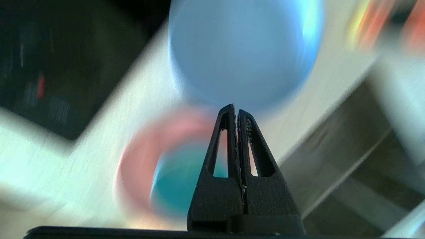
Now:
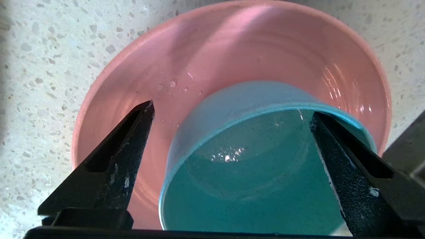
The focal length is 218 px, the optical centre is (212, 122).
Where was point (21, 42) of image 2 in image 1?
[118, 95]
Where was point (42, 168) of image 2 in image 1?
[95, 151]
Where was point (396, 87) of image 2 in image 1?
[273, 150]
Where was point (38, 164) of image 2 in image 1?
[94, 148]
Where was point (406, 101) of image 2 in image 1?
[277, 157]
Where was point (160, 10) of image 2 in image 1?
[178, 97]
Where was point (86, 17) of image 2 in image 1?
[148, 92]
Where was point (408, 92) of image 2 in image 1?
[278, 153]
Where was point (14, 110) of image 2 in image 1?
[99, 121]
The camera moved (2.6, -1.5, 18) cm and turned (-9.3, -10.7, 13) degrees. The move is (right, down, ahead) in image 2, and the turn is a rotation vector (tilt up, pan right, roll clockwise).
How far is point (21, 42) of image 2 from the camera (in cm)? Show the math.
In image 1: (118, 95)
Lens distortion: small
With the camera's turn undone = (118, 95) rotated by (9.3, 10.7, -13) degrees = (154, 78)
Parallax in x = 154 − 21 = 133 px
Pixels from centre = 154 − 212 = -58 px
Depth = (focal length × move right − pixels from centre × move ahead) / parallax = (218 × 2.6 − (-58) × 18) / 133 = (566.8 − (-1044)) / 133 = 1610.8 / 133 = 12.1 cm
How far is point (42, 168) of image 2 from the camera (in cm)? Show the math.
In image 1: (95, 151)
Lens distortion: small
With the camera's turn undone = (95, 151) rotated by (9.3, 10.7, -13) degrees = (149, 134)
Parallax in x = 149 − 42 = 107 px
Pixels from centre = 149 − 212 = -63 px
Depth = (focal length × move right − pixels from centre × move ahead) / parallax = (218 × 2.6 − (-63) × 18) / 107 = (566.8 − (-1134)) / 107 = 1700.8 / 107 = 15.9 cm
